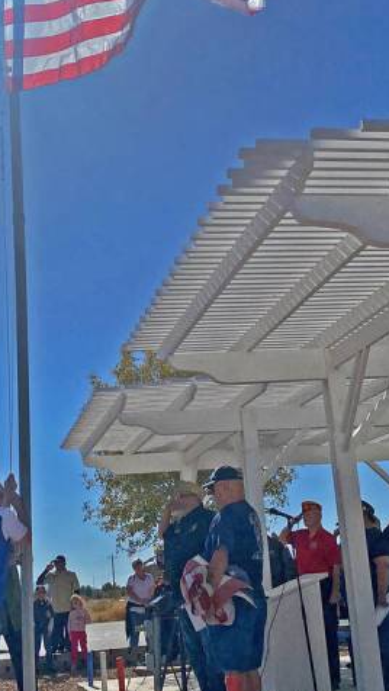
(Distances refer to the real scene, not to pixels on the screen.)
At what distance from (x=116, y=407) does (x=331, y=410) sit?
3547 millimetres

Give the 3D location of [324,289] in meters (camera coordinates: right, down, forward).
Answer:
(1.05, -0.45, 8.16)

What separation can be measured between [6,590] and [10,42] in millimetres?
4631

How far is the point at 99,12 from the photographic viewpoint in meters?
8.84

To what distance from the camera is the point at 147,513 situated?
31036 millimetres

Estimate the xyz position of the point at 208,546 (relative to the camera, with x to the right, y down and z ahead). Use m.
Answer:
(0.11, 1.55, 7.89)

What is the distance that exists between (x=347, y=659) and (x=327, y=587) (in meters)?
4.26

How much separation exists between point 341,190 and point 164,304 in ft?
8.60

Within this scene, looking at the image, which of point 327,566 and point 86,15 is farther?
point 327,566

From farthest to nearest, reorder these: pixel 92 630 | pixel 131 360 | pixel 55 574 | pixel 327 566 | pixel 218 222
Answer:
pixel 131 360 → pixel 55 574 → pixel 92 630 → pixel 327 566 → pixel 218 222

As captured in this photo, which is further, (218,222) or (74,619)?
(74,619)

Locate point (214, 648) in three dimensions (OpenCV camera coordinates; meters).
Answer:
(0.15, 2.23, 7.55)

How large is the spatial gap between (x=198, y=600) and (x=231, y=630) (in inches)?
12.9

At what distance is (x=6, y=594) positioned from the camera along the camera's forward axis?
8.52 metres

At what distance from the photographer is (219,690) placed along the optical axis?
9210 mm

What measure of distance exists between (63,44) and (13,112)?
0.89 m

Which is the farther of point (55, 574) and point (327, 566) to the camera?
point (55, 574)

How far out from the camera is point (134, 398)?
11525 millimetres

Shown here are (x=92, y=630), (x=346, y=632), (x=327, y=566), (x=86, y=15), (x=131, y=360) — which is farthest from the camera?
(x=131, y=360)

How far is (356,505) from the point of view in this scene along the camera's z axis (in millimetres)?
8566

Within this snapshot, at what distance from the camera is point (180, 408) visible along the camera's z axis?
12.3 m

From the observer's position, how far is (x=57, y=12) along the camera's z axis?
9.01 metres

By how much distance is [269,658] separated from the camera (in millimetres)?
9078
